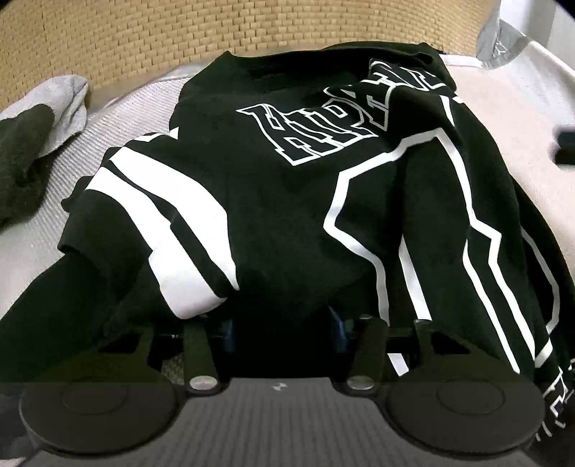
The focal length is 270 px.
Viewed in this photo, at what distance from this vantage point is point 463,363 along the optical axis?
0.060m

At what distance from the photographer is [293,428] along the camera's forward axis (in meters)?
0.045

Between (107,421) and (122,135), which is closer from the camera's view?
(107,421)

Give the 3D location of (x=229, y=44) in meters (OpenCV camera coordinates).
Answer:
(-0.104, -0.298, 0.301)

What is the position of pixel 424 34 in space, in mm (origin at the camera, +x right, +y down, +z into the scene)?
(240, -405, 347)

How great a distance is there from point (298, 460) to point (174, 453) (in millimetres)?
23

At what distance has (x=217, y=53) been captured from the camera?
30.6cm

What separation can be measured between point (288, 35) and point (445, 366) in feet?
1.440

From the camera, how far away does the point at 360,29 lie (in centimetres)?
32.8

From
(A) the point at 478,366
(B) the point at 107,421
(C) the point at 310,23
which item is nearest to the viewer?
(B) the point at 107,421

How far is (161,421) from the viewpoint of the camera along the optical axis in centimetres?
4.2

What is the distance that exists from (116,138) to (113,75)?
154 mm

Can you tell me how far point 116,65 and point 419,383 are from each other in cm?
47.3

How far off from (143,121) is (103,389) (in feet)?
0.988

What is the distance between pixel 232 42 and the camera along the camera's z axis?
30.1cm

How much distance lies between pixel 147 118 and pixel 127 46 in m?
0.160

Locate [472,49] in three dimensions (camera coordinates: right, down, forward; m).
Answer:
(0.383, -0.437, 0.374)

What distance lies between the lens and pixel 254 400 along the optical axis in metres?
0.052

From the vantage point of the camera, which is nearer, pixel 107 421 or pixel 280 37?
pixel 107 421

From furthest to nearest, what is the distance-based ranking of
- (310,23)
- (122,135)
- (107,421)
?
(310,23)
(122,135)
(107,421)

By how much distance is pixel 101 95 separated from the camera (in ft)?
0.893

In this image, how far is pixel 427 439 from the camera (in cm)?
3.8

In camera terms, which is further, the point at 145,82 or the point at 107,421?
the point at 145,82
